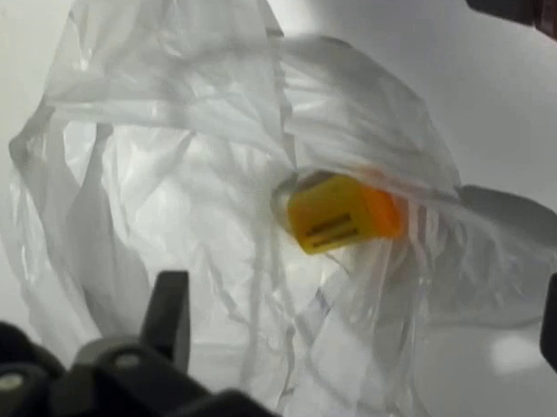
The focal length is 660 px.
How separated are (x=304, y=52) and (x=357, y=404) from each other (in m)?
0.237

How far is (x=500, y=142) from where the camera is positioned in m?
0.404

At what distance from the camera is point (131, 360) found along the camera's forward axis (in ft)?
0.372

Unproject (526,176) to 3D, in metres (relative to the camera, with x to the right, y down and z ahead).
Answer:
(0.150, -0.019, 0.413)

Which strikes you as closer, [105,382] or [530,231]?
[105,382]

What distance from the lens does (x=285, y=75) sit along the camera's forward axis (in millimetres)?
342

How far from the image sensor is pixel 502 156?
1.339 ft

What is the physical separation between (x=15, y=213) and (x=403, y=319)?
0.266m

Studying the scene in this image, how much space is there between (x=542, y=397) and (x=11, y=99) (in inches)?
16.43

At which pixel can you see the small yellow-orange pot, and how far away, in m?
(336, 216), 0.383 m

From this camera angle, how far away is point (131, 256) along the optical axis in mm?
425

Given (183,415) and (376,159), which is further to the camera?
(376,159)

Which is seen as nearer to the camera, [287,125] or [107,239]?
[287,125]

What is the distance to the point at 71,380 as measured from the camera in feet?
0.377

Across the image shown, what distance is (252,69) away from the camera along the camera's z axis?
320 mm

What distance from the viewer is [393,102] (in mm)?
369

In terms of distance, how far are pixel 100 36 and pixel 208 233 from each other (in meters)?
0.154

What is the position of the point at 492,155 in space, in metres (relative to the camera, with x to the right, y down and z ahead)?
(0.128, -0.032, 0.407)
